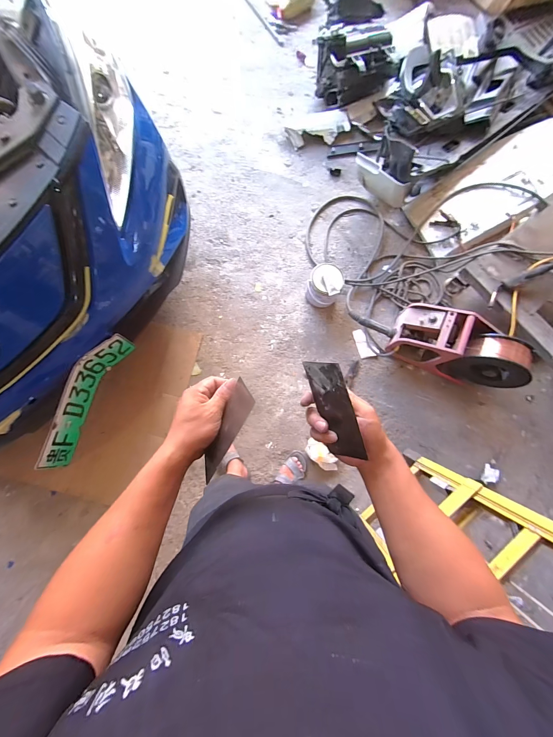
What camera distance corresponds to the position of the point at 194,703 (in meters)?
0.15

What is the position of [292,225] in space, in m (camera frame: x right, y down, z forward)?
(0.090, -0.794, 1.557)

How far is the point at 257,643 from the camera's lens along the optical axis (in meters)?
0.19

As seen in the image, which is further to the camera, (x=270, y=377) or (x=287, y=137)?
(x=287, y=137)

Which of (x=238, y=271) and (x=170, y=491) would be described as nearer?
(x=170, y=491)

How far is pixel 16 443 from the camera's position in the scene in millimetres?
1195

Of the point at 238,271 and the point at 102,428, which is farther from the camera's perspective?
the point at 238,271

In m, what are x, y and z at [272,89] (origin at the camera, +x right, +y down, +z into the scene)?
(-0.029, -1.823, 1.828)

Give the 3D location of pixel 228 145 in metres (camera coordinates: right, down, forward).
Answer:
(-0.295, -1.363, 1.710)

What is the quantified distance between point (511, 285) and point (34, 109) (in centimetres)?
176.8

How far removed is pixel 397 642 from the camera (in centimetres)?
19.4

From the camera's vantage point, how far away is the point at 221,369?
138.2 centimetres

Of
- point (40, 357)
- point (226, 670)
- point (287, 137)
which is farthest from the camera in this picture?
point (287, 137)

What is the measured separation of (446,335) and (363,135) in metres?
1.43

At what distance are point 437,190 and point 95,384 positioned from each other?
1983 millimetres

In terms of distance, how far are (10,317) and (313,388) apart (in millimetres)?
1070

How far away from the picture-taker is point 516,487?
131.4 centimetres

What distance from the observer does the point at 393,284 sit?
1.48m

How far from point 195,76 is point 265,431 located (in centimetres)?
234.7

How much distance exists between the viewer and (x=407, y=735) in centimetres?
14.7

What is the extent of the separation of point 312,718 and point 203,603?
0.336 ft

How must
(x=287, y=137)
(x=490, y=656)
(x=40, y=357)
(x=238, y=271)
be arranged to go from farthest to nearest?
(x=287, y=137), (x=238, y=271), (x=40, y=357), (x=490, y=656)

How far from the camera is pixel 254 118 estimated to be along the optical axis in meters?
1.78
